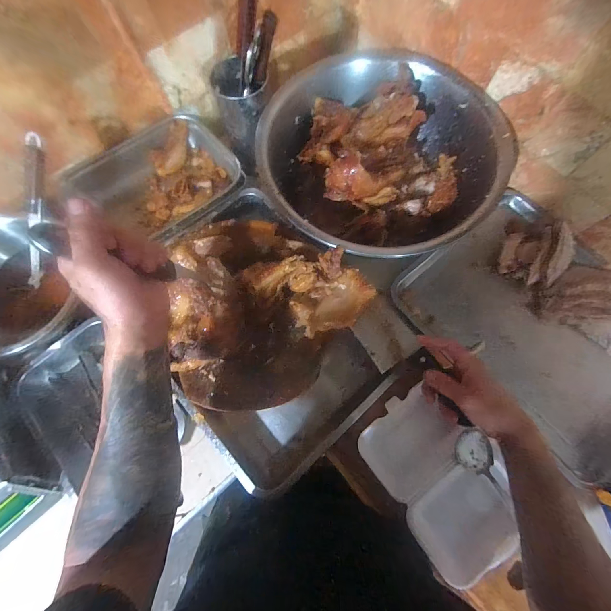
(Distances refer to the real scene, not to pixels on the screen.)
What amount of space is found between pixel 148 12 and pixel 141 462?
0.608 m

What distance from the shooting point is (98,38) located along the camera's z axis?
1.491 feet

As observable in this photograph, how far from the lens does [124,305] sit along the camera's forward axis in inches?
10.46

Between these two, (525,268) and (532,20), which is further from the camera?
(525,268)

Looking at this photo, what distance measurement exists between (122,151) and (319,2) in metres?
0.491

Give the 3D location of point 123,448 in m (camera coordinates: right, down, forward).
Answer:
(-0.166, 0.131, 0.274)

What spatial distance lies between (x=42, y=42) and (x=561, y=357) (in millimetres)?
927

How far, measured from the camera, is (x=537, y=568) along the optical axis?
319 millimetres

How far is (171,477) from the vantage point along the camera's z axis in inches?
11.95

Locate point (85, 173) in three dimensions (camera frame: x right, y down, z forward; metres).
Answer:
(-0.412, -0.248, 0.570)

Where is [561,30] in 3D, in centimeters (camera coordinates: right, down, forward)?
(33.9, -36.3, 38.7)

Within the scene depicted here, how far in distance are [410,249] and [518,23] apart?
13.69 inches

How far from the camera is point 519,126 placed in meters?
0.507

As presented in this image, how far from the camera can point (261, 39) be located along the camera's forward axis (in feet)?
1.382

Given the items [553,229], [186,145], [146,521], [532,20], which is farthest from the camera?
[186,145]

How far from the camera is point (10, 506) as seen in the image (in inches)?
16.82

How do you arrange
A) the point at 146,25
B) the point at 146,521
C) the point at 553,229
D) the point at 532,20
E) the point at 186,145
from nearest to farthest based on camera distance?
the point at 146,521 → the point at 532,20 → the point at 146,25 → the point at 553,229 → the point at 186,145

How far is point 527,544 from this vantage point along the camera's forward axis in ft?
1.087

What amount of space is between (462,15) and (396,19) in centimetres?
14.2

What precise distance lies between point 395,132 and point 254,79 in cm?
25.3

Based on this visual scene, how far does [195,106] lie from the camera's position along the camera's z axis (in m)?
0.599

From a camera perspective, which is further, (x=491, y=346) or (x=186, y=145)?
(x=186, y=145)

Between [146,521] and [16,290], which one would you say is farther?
[16,290]
